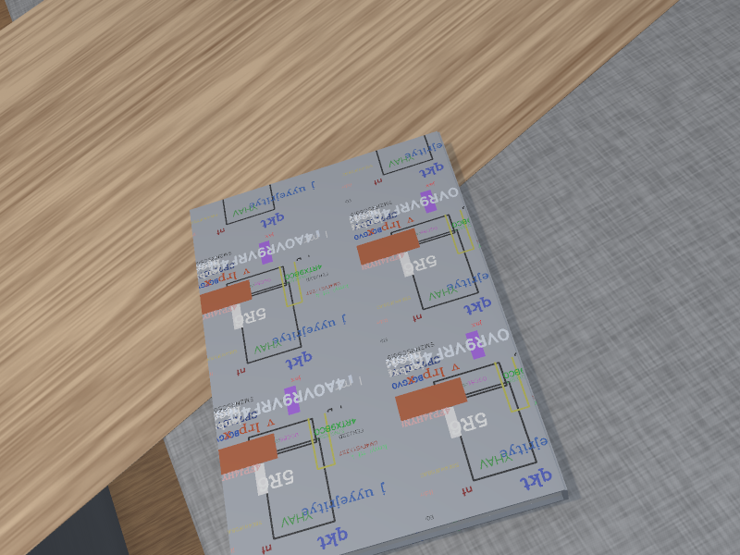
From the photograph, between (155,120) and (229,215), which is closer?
(229,215)

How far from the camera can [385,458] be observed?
0.384m

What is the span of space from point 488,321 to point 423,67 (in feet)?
0.603

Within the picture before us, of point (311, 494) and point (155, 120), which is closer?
point (311, 494)

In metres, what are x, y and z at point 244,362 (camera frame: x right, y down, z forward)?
(-0.059, 0.040, 0.426)

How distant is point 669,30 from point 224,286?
27.9 centimetres

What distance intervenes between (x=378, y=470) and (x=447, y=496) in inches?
1.24

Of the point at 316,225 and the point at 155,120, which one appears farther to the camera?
the point at 155,120

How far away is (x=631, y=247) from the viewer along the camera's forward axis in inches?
16.83

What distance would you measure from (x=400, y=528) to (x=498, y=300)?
0.372 feet

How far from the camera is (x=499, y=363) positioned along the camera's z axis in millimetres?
396

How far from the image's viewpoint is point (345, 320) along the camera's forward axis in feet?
1.398

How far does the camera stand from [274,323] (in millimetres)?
435

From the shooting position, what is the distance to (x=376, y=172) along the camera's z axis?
0.472 meters

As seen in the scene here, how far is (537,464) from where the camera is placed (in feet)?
1.206

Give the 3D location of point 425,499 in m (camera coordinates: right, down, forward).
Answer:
(0.023, 0.091, 0.370)

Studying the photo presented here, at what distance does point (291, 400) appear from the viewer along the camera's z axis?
409mm

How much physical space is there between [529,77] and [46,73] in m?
0.319

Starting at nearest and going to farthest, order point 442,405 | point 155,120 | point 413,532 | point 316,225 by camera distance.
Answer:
1. point 413,532
2. point 442,405
3. point 316,225
4. point 155,120

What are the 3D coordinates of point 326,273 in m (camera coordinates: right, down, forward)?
(-0.021, -0.002, 0.444)

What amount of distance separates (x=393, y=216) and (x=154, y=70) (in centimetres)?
21.8

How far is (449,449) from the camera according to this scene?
380mm

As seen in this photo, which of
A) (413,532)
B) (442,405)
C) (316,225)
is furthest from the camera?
(316,225)
